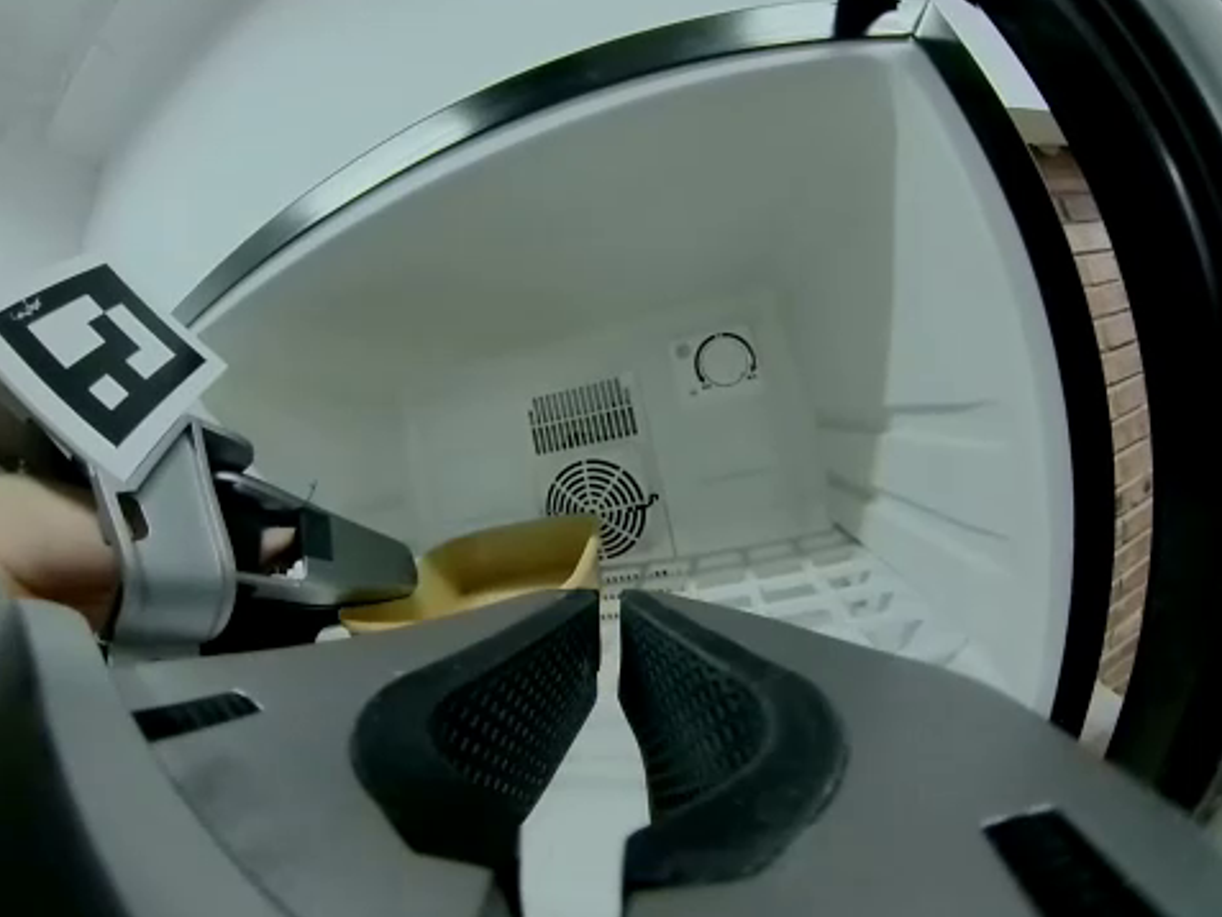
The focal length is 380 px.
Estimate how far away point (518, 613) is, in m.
0.088
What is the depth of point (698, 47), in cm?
9.0
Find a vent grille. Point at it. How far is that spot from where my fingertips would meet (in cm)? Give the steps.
Where the fingertips would meet: pixel (583, 585), depth ~ 10.7 cm
Vent grille: pixel (593, 413), depth ~ 32.4 cm
Forward = object depth - fingertip depth = 32.4 - 10.7 = 21.7 cm
Right of the fingertips ~ -0.5 cm
Down from the fingertips ~ -4.5 cm
Straight-line distance = sqrt(forward**2 + right**2 + down**2) = sqrt(21.7**2 + (-0.5)**2 + (-4.5)**2) = 22.2 cm
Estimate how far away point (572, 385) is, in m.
0.329
